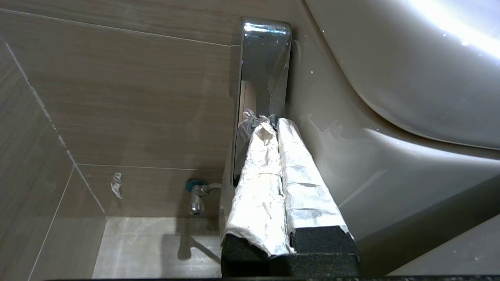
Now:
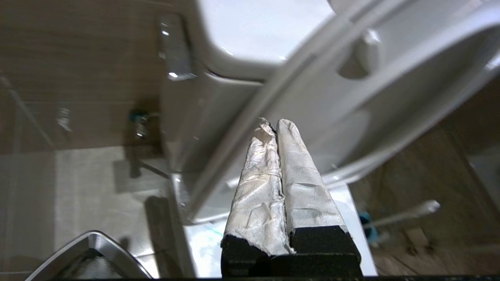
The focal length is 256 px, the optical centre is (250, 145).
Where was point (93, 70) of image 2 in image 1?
[152, 130]
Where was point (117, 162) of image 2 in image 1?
[167, 236]
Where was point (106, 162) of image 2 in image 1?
[155, 236]
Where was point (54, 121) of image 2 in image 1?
[107, 186]
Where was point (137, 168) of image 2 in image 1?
[187, 247]
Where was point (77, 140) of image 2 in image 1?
[129, 207]
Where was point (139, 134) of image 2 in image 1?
[193, 208]
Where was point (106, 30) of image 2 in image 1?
[172, 82]
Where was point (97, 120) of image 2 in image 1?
[152, 188]
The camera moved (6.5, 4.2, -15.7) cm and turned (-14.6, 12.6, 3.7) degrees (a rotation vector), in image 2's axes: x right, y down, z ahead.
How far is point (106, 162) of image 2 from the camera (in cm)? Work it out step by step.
Same point in image 1: (155, 236)
Lens distortion: small
With the camera's turn undone = (155, 236) rotated by (14.6, -12.6, -3.7) degrees = (97, 181)
Disparity in y = 181 − 162 = 19 px
Pixels from centre = 181 − 145 = 36 px
Depth = (focal length × move down − pixels from centre × move ahead) ÷ disparity = (256 × 4.2 − 36 × (-15.7)) ÷ 19 = (1075.2 − (-565.2)) ÷ 19 = 1640.4 ÷ 19 = 86.3 cm
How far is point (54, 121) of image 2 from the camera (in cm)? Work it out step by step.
Same point in image 1: (107, 186)
Lens distortion: small
With the camera's turn undone = (107, 186) rotated by (14.6, -12.6, -3.7) degrees = (26, 134)
Disparity in x = 26 − 54 = -28 px
Pixels from centre = 26 − 250 = -224 px
Depth = (focal length × move right − pixels from centre × move ahead) ÷ disparity = (256 × 6.5 − (-224) × (-15.7)) ÷ (-28) = (1664 − 3516.8) ÷ (-28) = -1852.8 ÷ (-28) = 66.2 cm
